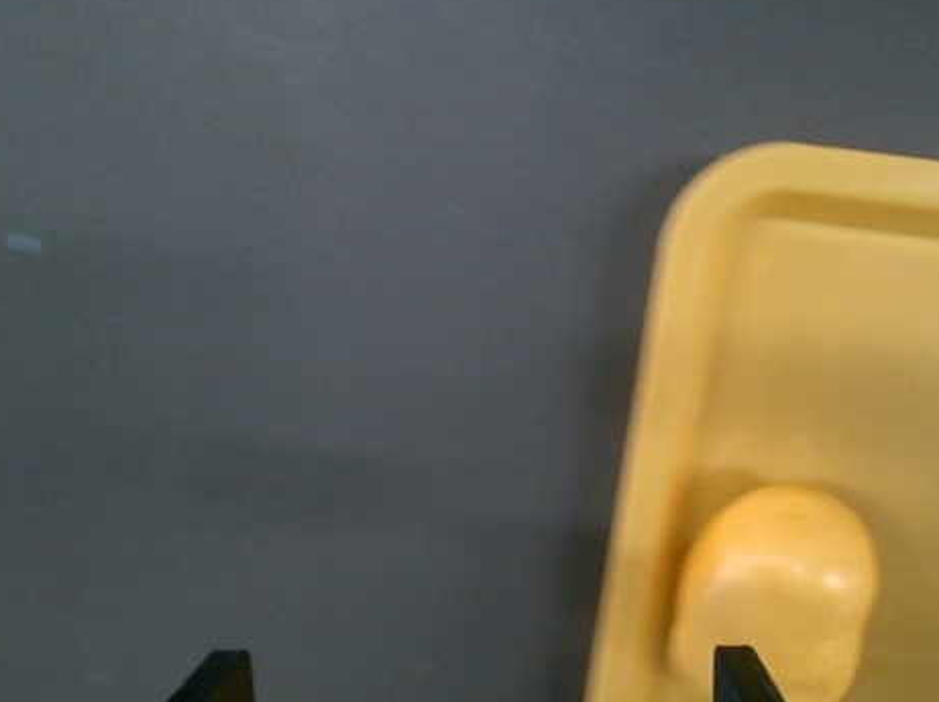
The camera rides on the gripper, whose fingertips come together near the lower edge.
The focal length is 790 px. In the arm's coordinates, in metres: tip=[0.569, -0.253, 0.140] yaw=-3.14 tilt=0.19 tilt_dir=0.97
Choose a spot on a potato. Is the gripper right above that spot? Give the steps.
Potato: at (775, 587)
Where the gripper would land: (550, 470)
Gap right in the image ≈ 0.078 m
Gap up in the image ≈ -0.022 m
Image right, in the arm's axes = (cos(yaw), sin(yaw)) = (cos(-3.14), sin(-3.14)) = (-1.000, -0.002)
Image up, in the arm's axes = (-sin(yaw), cos(yaw)) = (0.002, -1.000)
Move = gap right · image right + gap up · image up = 0.078 · (-1.000, -0.002) + (-0.022) · (0.002, -1.000) = (-0.078, 0.022) m
Goal = tip + move = (0.569, -0.253) + (-0.078, 0.022) = (0.491, -0.231) m
Length of the move = √((-0.078)² + 0.022²) = 0.081 m
Lined up (within 0.02 m)? 0.081 ≥ 0.02, so no
